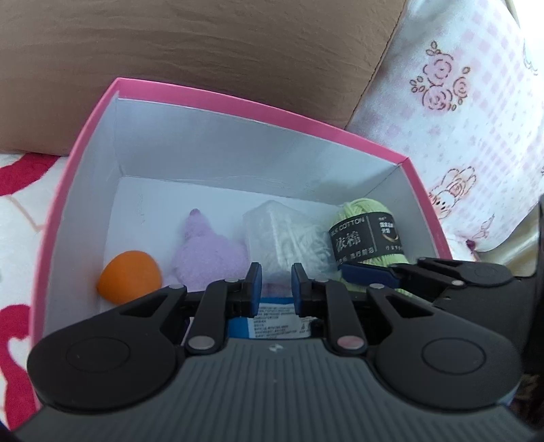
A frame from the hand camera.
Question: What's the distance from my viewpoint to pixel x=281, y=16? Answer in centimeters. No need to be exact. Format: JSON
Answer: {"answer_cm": 14}

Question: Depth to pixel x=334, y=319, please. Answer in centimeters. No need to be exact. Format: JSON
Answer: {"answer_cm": 7}

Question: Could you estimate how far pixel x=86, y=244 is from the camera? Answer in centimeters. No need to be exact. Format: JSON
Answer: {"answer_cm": 13}

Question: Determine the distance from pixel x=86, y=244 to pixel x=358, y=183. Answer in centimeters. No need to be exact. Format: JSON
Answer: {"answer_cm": 26}

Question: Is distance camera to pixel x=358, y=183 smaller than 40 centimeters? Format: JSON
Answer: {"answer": true}

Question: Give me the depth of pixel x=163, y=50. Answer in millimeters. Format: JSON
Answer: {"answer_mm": 141}

